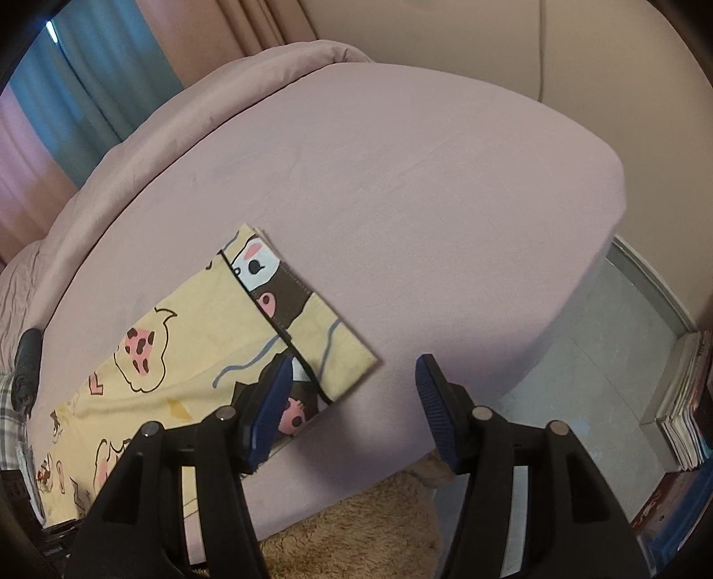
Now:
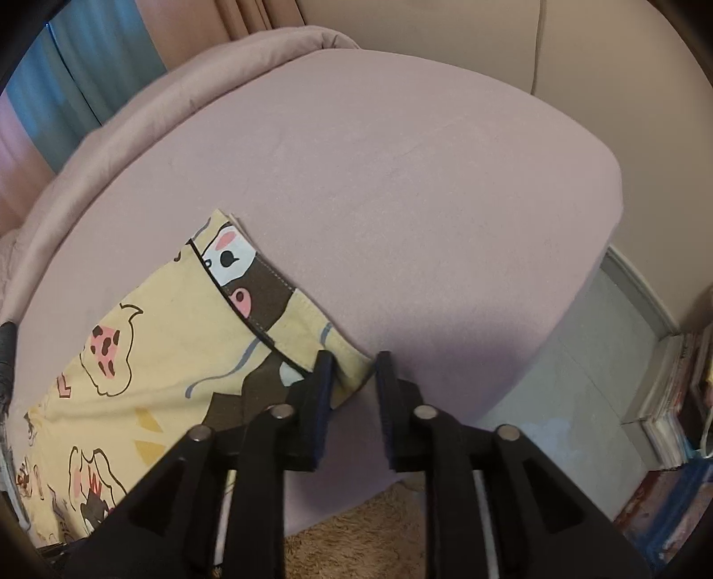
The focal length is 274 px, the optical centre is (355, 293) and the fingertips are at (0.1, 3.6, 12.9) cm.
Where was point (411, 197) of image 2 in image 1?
[416, 208]
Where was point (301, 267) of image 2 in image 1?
[318, 273]
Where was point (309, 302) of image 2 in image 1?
[323, 304]
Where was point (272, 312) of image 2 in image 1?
[292, 313]
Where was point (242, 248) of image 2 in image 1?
[267, 257]
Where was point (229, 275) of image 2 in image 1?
[256, 281]
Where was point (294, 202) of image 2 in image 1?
[311, 216]
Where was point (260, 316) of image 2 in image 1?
[282, 316]
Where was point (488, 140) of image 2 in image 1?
[489, 150]
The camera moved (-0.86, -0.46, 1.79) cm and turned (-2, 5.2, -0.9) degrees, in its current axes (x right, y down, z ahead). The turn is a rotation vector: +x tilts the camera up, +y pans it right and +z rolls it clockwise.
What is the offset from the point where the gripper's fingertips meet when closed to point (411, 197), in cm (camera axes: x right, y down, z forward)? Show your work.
In image 1: (416, 208)
Lens distortion: small
With the camera's turn undone = (416, 208) rotated by (2, -5.2, 0.9) degrees = (392, 200)
Shift in x = 392 - 411 = -19 px
Pixels from centre = 392 - 355 = 37 px
Depth = (focal length * move right - pixels from centre * move ahead) / shift = (274 * (-0.86) - 37 * 1.79) / (-19) = (-235.64 - 66.23) / (-19) = -301.87 / (-19) = 15.9 cm
Right of the camera: about 3.5 cm
Down from the camera: about -5.9 cm
Offset = (right, down, depth) - fingertips = (3.5, -5.9, 15.9) - (0.1, 3.6, 12.9) = (3.4, -9.5, 3.0) cm
Between the fingers? no
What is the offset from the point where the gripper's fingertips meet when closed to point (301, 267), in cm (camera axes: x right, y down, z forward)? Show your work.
In image 1: (318, 273)
Lens distortion: small
With the camera's turn undone = (318, 273) rotated by (2, -5.2, 0.9) degrees = (293, 262)
Shift in x = 293 - 301 = -8 px, too small to triangulate
Depth by eye: about 15.3 cm
Right of the camera = (x - centre x) * depth / focal length = (301 - 355) * 15.3 / 274 = -3.0 cm
Down from the camera = (y - centre y) * depth / focal length = (267 - 293) * 15.3 / 274 = -1.5 cm
Offset = (right, down, depth) - fingertips = (-3.0, -1.5, 15.3) - (0.1, 3.6, 12.9) = (-3.1, -5.1, 2.4) cm
Between the fingers? no
